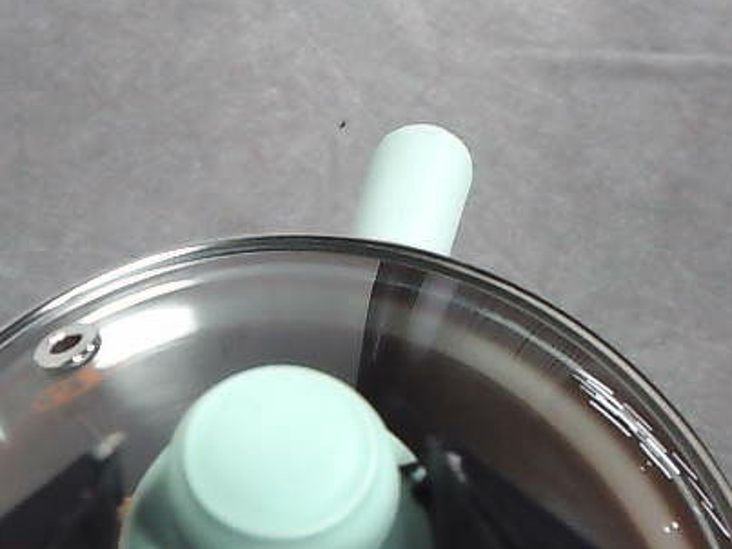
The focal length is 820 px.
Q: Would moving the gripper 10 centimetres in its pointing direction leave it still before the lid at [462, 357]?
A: no
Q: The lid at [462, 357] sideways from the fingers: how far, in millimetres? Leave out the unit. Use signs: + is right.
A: 37
